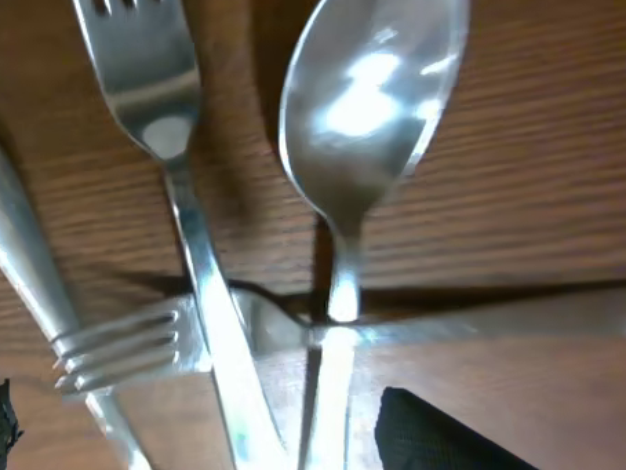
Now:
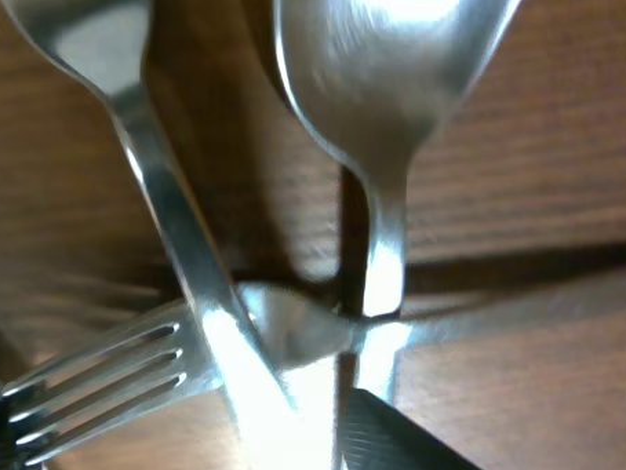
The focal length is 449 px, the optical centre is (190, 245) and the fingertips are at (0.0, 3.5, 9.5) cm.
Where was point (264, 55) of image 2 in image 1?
[273, 145]
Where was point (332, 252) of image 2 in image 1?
[309, 281]
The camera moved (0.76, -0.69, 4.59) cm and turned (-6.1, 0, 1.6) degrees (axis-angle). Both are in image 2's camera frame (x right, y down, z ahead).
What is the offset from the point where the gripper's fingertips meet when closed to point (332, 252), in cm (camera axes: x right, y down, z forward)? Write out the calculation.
In image 1: (309, 281)
Lens distortion: small
Without the rotation = (309, 281) rotated by (6.1, 0, -1.6) degrees = (309, 230)
Shift in x = 309 - 332 = -23 px
Pixels from centre = 309 - 190 = 119 px
Depth = (focal length * move right - pixels from centre * move ahead) / shift = (449 * 0.76 - 119 * 4.59) / (-23) = (341.24 - 546.21) / (-23) = -204.97 / (-23) = 8.9 cm
Right of the camera = (x - centre x) * depth / focal length = (332 - 190) * 8.9 / 449 = 2.8 cm
Down from the camera = (y - centre y) * depth / focal length = (252 - 245) * 8.9 / 449 = 0.1 cm
From the fingertips = (right, down, depth) - fingertips = (2.8, 0.1, 8.9) - (0.0, 3.5, 9.5) = (2.8, -3.4, -0.6) cm
Between the fingers? no
